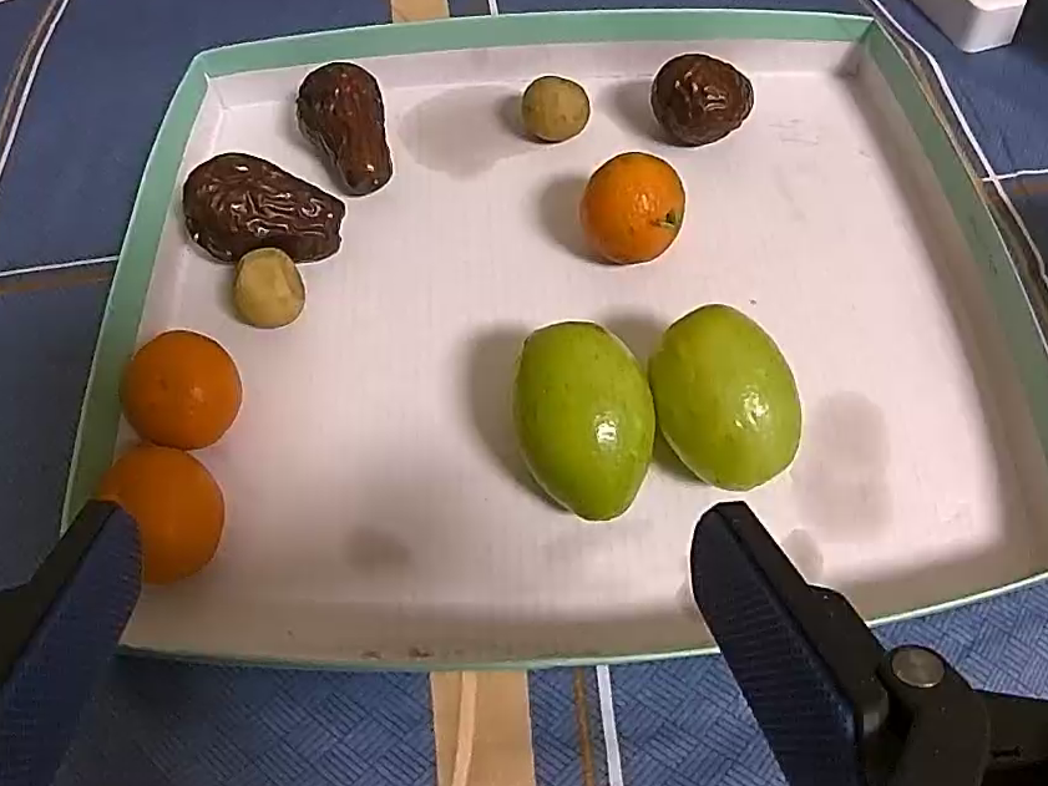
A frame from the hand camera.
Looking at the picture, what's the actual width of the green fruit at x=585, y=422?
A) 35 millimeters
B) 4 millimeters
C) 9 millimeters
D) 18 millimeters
A
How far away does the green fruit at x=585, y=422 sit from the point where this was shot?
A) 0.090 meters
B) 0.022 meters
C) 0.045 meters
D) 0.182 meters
D
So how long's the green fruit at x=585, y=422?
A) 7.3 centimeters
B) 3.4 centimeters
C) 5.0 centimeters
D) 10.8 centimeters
C
